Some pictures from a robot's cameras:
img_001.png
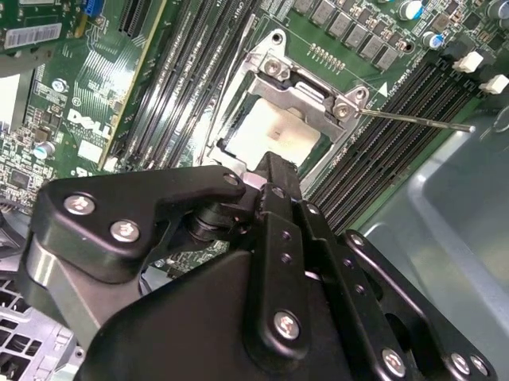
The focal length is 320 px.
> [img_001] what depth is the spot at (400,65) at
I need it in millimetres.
170 millimeters.
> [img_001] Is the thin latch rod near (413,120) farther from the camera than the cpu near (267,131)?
No.
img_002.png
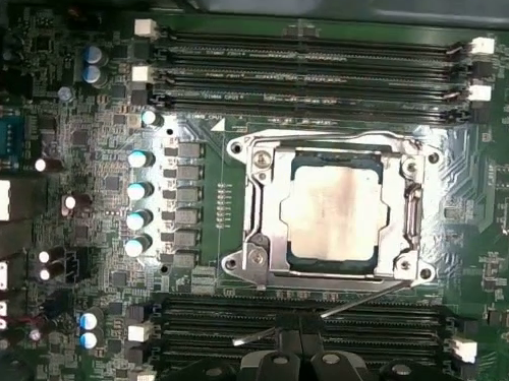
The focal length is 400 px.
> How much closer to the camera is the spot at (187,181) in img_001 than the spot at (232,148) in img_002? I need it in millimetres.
98 millimeters.
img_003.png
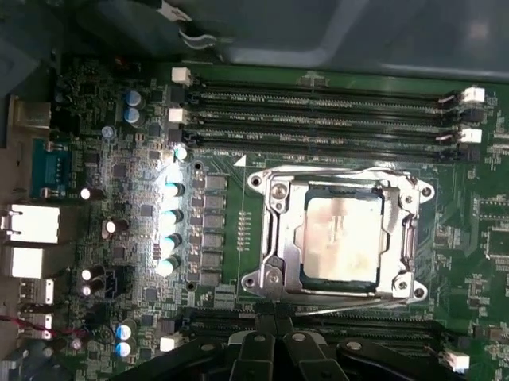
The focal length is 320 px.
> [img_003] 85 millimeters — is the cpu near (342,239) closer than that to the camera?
No.
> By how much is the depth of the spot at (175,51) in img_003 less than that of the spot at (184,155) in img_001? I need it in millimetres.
35 millimeters.
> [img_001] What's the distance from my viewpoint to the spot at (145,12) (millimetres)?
157 millimeters.
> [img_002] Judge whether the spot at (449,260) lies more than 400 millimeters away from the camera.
No.
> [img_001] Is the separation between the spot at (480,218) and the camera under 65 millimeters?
No.
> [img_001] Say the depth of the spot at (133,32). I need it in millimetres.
155 millimeters.
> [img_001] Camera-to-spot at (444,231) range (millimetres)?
168 millimeters.
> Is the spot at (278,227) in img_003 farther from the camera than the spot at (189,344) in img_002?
No.
